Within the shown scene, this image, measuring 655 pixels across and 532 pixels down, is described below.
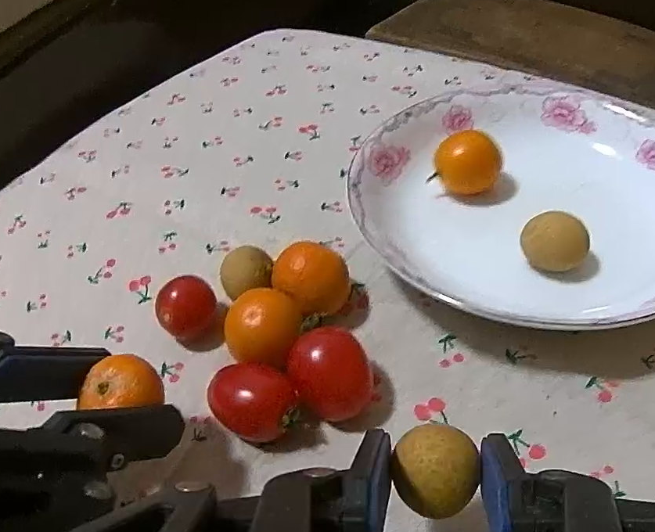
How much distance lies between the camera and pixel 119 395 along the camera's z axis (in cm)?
18.4

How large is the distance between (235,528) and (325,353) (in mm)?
127

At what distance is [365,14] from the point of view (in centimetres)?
81.9

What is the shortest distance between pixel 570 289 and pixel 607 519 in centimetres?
18.4

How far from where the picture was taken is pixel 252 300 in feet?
0.758

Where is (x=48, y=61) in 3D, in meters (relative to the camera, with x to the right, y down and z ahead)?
(-0.232, -0.167, 0.417)

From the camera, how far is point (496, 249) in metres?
0.268

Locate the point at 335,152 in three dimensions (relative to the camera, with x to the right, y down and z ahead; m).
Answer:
(0.004, -0.069, 0.353)

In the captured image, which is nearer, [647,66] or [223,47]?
[647,66]

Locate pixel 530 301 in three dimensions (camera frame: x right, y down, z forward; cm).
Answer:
(8.8, 1.5, 24.1)

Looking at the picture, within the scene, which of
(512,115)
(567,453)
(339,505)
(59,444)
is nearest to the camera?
(339,505)

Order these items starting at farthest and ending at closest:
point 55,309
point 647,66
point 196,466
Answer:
point 647,66
point 55,309
point 196,466

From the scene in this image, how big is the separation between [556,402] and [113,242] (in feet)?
0.802

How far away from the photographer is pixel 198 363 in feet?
0.823

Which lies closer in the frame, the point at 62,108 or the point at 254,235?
the point at 254,235

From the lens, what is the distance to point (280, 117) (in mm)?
390

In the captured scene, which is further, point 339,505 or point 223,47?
point 223,47

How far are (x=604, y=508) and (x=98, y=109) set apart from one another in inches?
19.83

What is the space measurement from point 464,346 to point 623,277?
3.26 inches

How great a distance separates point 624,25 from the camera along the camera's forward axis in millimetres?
455

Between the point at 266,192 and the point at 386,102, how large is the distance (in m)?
0.120

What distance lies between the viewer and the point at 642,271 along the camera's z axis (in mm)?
239

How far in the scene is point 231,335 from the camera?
23.1 centimetres
